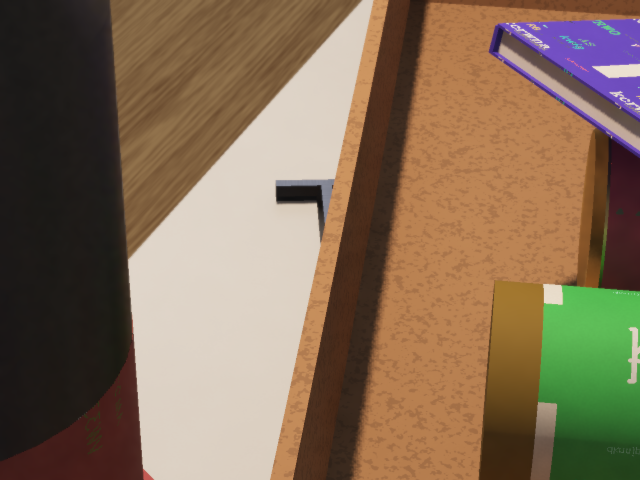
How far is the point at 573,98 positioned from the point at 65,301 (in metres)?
0.264

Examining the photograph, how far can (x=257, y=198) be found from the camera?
2.223 ft

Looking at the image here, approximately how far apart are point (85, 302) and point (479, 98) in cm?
43.8

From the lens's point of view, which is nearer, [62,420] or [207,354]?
[62,420]

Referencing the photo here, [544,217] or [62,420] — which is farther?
[544,217]

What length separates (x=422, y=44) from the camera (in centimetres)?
77.8

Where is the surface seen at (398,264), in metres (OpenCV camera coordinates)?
(0.030, 0.009, 0.636)

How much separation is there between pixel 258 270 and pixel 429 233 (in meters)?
0.069

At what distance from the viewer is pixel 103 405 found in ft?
1.118

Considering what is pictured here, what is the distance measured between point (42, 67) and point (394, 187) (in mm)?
399

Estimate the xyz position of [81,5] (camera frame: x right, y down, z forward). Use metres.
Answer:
(-0.043, -0.042, 0.300)

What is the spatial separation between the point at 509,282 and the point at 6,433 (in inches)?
9.22

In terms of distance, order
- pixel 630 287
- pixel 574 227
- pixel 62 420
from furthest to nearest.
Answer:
pixel 574 227 > pixel 630 287 > pixel 62 420

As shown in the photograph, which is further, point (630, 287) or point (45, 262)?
point (630, 287)

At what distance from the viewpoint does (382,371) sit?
58.5 centimetres

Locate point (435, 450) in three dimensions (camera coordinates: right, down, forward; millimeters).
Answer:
(38, 69, 552)

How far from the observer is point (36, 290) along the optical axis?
0.309 metres

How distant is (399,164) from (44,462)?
1.249ft

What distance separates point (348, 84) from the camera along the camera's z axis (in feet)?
2.471

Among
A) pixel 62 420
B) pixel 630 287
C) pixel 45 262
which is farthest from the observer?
pixel 630 287

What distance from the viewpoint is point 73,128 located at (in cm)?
30.1

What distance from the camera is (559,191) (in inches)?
26.71

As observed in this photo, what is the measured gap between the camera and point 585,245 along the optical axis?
1.922ft
